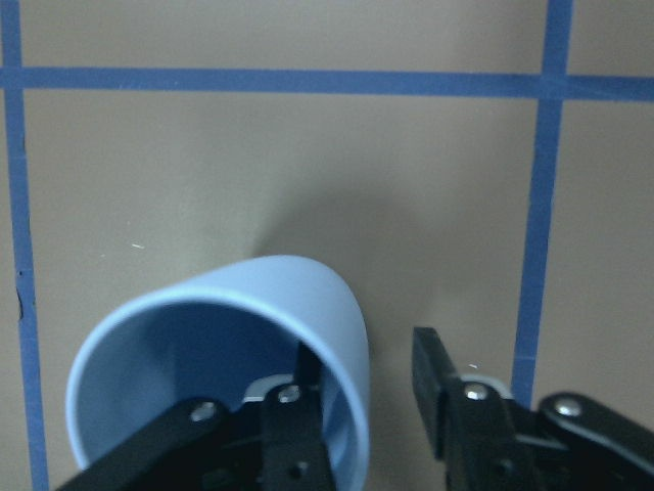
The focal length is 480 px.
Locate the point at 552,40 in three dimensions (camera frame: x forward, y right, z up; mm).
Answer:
(191, 87, 82)

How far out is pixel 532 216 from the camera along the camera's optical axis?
0.664 feet

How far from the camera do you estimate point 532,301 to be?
20.8cm

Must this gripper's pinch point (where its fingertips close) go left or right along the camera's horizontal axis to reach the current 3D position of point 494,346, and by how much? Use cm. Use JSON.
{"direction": "right", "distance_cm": 5.9}

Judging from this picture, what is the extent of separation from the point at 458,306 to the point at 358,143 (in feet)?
0.28

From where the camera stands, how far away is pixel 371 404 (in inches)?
8.77

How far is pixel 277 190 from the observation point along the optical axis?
21.3cm

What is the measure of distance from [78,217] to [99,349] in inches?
4.59

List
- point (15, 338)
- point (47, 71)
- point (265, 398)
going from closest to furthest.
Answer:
point (265, 398) → point (47, 71) → point (15, 338)

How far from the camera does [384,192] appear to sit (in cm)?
20.8

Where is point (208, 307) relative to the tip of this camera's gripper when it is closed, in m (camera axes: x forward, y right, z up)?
(0.029, -0.061, 0.014)

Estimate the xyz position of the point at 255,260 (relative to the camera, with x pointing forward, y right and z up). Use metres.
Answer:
(0.203, -0.034, -0.007)

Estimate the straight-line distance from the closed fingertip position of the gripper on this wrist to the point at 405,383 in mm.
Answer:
68

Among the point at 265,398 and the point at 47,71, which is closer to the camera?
the point at 265,398

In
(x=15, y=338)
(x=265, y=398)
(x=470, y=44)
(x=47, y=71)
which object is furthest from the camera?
(x=15, y=338)

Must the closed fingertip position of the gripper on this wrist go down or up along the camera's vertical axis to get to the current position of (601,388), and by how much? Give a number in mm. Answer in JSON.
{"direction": "down", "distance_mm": 25}

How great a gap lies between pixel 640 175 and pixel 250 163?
6.43 inches

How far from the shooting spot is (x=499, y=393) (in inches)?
4.37

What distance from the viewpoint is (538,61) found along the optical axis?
0.634 feet

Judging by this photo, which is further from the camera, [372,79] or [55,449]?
[55,449]

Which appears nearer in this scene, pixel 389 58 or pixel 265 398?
pixel 265 398

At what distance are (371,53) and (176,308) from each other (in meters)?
0.13

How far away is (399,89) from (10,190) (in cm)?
18.7

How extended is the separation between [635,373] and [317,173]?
0.538 ft

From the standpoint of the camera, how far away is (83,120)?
218 mm

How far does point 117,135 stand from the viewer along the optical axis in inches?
8.54

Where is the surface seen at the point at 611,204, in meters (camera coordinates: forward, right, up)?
(0.198, 0.115, 0.017)
